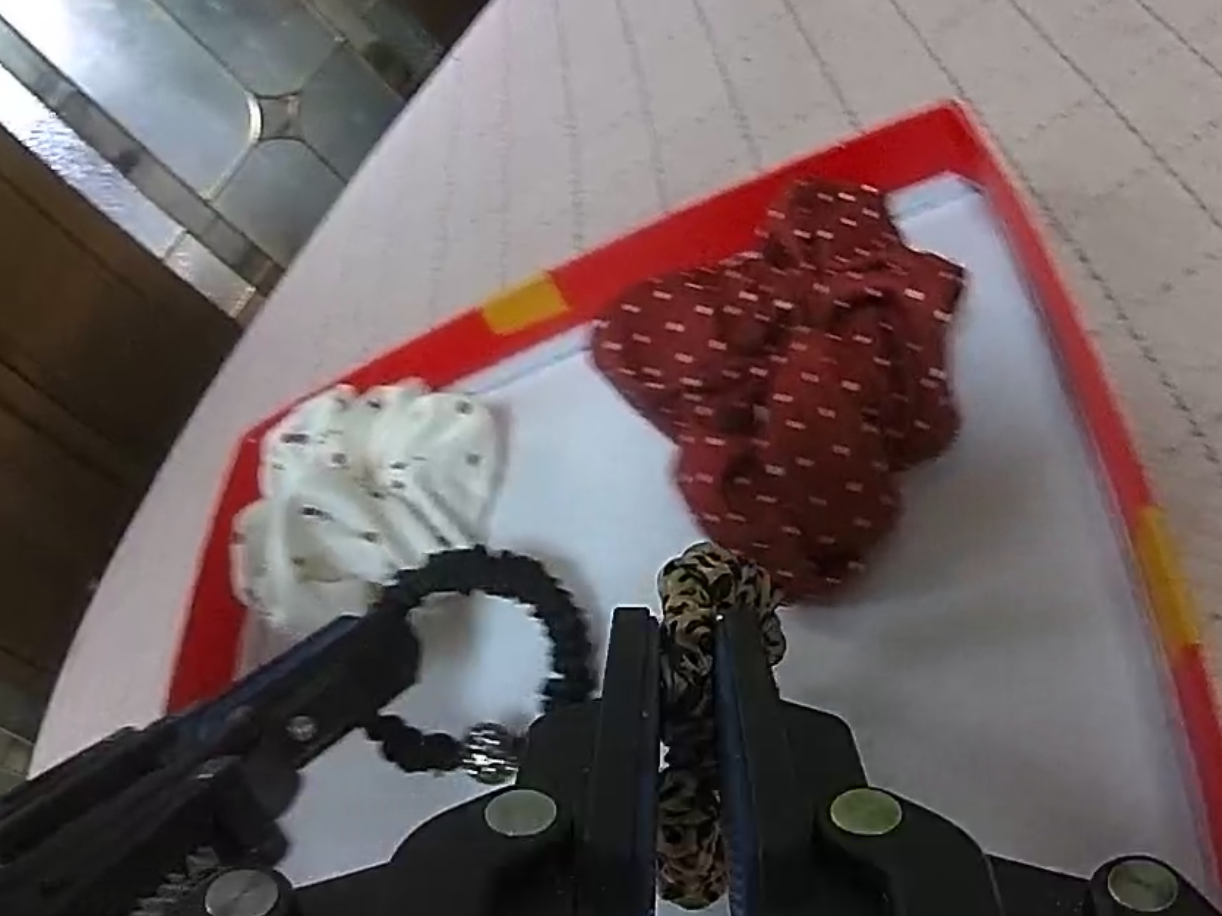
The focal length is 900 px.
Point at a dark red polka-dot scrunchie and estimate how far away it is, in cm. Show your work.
Location: (788, 365)
Edges: (676, 474), (961, 291)
Span in pixels = sqrt((961 - 676)^2 + (474 - 291)^2) = 339 px
True span ≈ 6.7 cm
Depth = focal length * true span / span in pixels = 900 * 6.7 / 339 = 17.8 cm
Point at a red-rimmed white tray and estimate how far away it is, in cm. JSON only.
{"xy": [1016, 669], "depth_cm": 15.1}
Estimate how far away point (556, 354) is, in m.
0.27
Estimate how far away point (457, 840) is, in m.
0.07
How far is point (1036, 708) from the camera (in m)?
0.14
